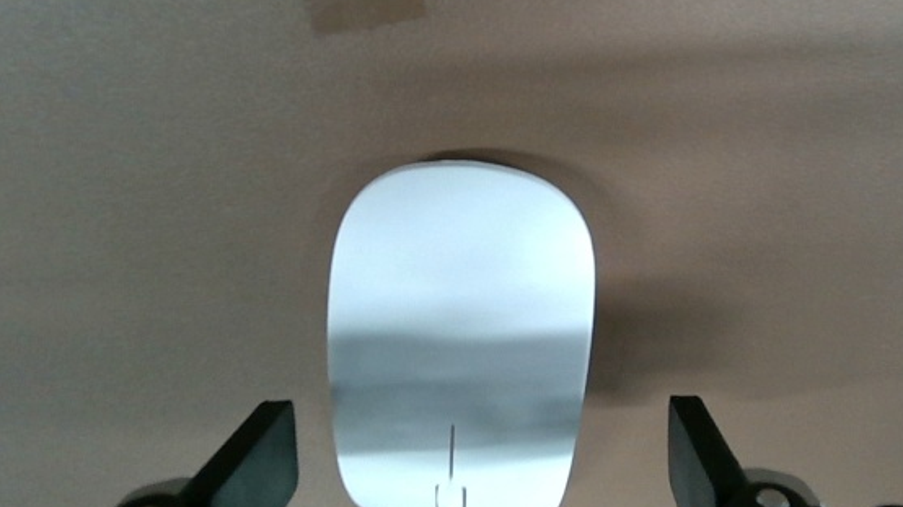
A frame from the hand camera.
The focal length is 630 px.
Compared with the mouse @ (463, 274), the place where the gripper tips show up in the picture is lower.
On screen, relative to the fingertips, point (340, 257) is higher.
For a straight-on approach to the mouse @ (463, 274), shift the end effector 0 cm left and 4 cm up.
